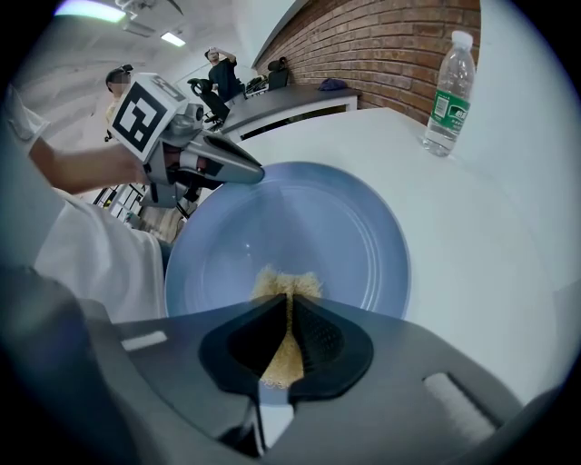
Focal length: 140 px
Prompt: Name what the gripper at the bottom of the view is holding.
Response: A tan, rough-textured sponge

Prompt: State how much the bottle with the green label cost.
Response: Can't tell from the photo

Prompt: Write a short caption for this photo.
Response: Two grippers work at a white table, cleaning a round blue plate.

Prompt: distance from camera to the sponge at pixel column 285, row 284 (centimetres)? Leave out the unit.
Response: 12.2

Prompt: Measure how far the sponge at pixel column 285, row 284 and pixel column 399, row 200 are from each other. I need it in centimetres. Leave out the unit.
Response: 17.2

Prompt: Give me the direct distance from pixel column 379, row 118 to the plate at pixel column 310, row 227. I need it in centimetres. Leave out the unit.
Response: 39.3

Prompt: Measure pixel column 231, row 162 to pixel column 397, row 143, straight line. I need it in centimetres. Leave out the unit.
Response: 30.2

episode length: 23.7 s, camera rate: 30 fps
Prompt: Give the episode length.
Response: 23.7 s

